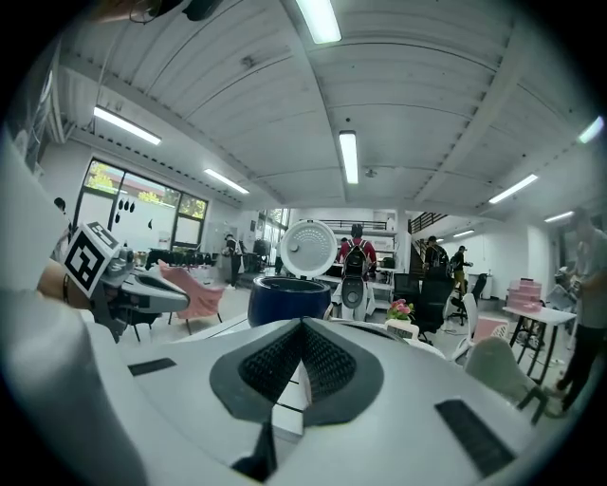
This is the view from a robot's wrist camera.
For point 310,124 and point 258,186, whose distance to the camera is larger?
point 258,186
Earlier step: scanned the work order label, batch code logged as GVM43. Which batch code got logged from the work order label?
GVM43
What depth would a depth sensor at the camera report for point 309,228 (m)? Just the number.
0.66
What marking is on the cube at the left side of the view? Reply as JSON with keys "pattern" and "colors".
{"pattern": "square fiducial-style marker", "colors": ["black", "white"]}
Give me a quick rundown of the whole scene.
It's a fisheye view over a gripper in a bright, open indoor workspace with a white ceiling and long strip lights. A dark blue container sits just past the jaws, with a round white perforated object upright behind it. Several people, chairs and tables are spread around the room, and there are windows on the left.
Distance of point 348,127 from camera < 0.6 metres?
No.
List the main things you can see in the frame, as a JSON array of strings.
["gripper jaws", "dark blue pot-like container", "round white perforated object", "marker cube", "pink chair", "black office chair", "flowers", "white table", "pink boxes", "people", "windows", "ceiling lights"]
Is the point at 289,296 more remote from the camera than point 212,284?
No.
